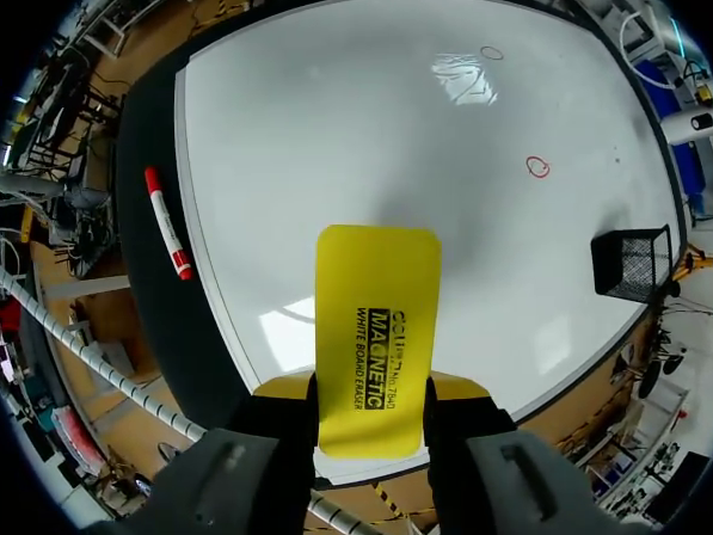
nearer the camera? the eraser @ column 379, row 332 or the red marker @ column 165, row 222
Use a full sentence. When the eraser @ column 379, row 332 and the red marker @ column 165, row 222 are compared by distance to the camera, the closer is the eraser.
What's the distance from my viewpoint to the surface at column 292, row 368? Use a full sentence. The range from the camera to the surface at column 292, row 368 is 21 centimetres.
is the surface at column 250, row 131 closer than 15 centimetres to the camera
Return a boolean. false
What's the range from the camera to the surface at column 581, row 197? Use a full sentence. The surface at column 581, row 197 lies at roughly 20 centimetres from the camera.
Depth-wise, how much farther is the surface at column 295, row 288 than the surface at column 401, row 340? Use a full sentence. The front-to-back separation from the surface at column 401, row 340 back to the surface at column 295, row 288 is 12 centimetres.
What's the distance to the surface at column 567, row 326 from the camera position? Use a full sentence. In this image, the depth of the surface at column 567, row 326 is roughly 21 centimetres.
